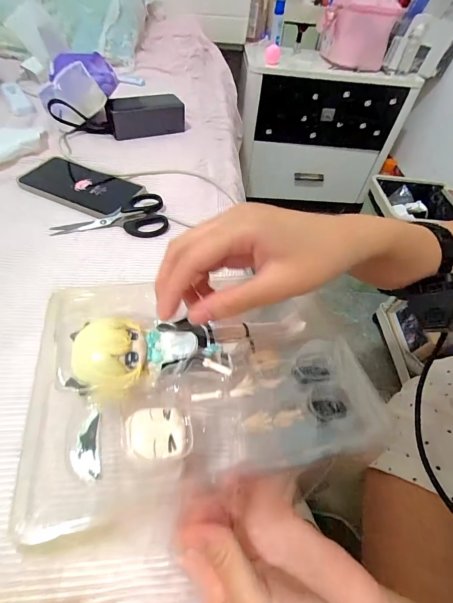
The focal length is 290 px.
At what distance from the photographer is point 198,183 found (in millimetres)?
440

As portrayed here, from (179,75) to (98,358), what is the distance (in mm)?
785

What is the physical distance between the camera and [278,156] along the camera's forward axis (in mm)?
1014

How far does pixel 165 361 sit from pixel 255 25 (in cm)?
123.5

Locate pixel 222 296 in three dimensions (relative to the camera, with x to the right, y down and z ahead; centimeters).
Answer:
(-0.2, -0.3, 17.7)

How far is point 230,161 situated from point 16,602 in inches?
22.65

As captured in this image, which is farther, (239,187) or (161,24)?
(161,24)

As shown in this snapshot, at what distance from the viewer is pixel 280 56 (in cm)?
86.0

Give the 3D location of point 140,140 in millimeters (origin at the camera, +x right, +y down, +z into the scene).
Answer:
(-151, -282, 513)

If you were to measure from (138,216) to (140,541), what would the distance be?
31.4 centimetres

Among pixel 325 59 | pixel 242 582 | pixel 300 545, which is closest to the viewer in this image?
pixel 242 582

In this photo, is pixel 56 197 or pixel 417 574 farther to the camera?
pixel 56 197

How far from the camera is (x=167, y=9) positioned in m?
0.89

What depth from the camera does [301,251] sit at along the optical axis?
6.46 inches

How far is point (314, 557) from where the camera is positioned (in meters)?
0.17

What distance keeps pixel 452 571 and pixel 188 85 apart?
2.864 ft

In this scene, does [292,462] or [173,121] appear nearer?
[292,462]

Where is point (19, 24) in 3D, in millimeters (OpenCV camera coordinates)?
(-286, -383, 406)

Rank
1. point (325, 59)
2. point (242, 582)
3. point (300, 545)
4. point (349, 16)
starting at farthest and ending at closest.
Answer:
point (325, 59)
point (349, 16)
point (300, 545)
point (242, 582)

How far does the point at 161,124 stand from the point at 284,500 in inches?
22.76

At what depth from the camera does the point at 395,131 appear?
3.181 feet

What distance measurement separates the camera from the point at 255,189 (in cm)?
110.1

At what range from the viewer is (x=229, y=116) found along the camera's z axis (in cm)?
65.8
